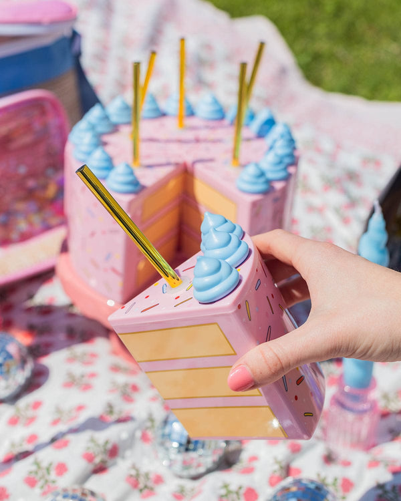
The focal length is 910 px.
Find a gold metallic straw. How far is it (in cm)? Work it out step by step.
Pixel: (128, 225)
Opposite edges: (80, 168), (178, 284)
Size in pixels = √((178 − 80)² + (284 − 168)²) = 152 px
Real size ≈ 9.3 cm
Distance = focal length × real size ÷ size in pixels = 910 × 9.3 ÷ 152 = 55.7 cm
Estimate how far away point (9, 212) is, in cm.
95.8
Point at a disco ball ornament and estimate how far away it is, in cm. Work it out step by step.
Pixel: (186, 450)
Opposite edges: (156, 435), (217, 465)
Size in pixels = √((217 − 156)² + (465 − 435)²) = 68 px
Real size ≈ 5.6 cm
Distance = focal length × real size ÷ size in pixels = 910 × 5.6 ÷ 68 = 74.9 cm
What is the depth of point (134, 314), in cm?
57.1
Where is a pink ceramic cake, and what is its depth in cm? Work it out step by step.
Pixel: (169, 186)
Opposite edges: (69, 226), (291, 138)
Size in pixels = √((291 − 69)² + (226 − 138)²) = 239 px
Real size ≈ 22.0 cm
Distance = focal length × real size ÷ size in pixels = 910 × 22.0 ÷ 239 = 83.8 cm
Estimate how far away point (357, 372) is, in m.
0.75
